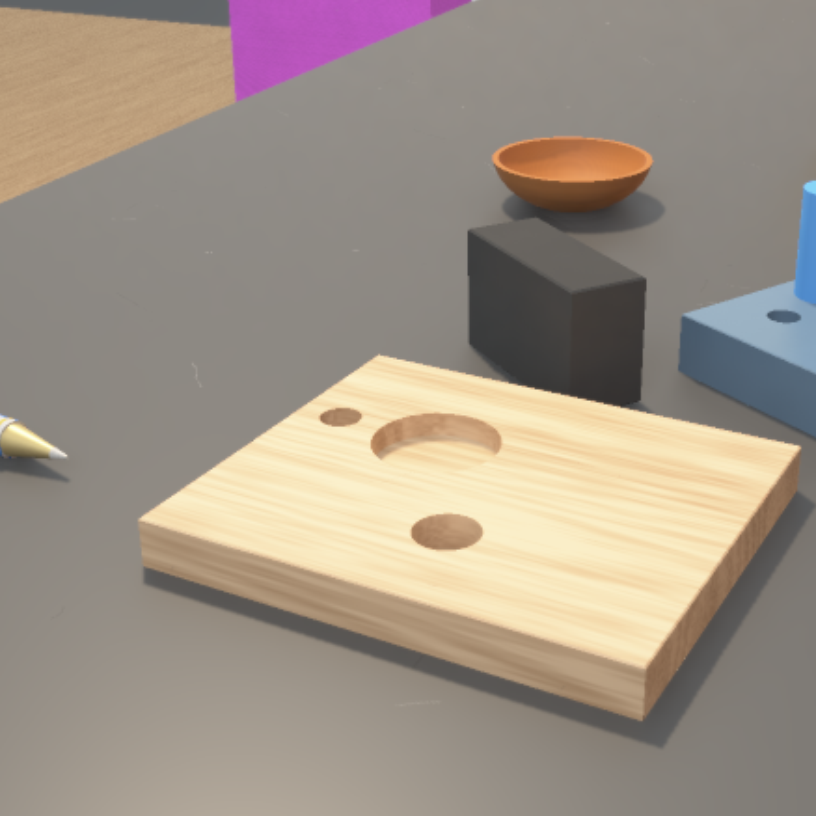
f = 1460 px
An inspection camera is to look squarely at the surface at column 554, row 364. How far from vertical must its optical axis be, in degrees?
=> about 90°
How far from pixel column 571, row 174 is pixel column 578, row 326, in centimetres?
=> about 27.7cm
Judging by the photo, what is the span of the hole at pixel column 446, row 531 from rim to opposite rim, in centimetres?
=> about 2.1cm
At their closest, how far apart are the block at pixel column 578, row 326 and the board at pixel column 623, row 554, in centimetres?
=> about 1.3cm
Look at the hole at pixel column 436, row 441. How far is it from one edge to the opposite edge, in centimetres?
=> about 4.2cm
